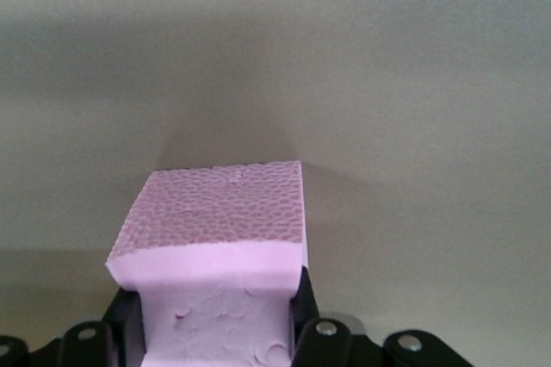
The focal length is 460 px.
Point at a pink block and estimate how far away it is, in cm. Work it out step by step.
Position in the image: (210, 249)
Edge pixels: (135, 290), (298, 282)
Size in pixels = sqrt((298 - 135)^2 + (290 - 282)^2) = 163 px
Real size: about 4.9 cm
Depth = focal length * real size / size in pixels = 460 * 4.9 / 163 = 13.8 cm
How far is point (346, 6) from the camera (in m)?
0.163
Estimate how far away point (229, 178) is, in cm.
17.3
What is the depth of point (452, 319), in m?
0.197
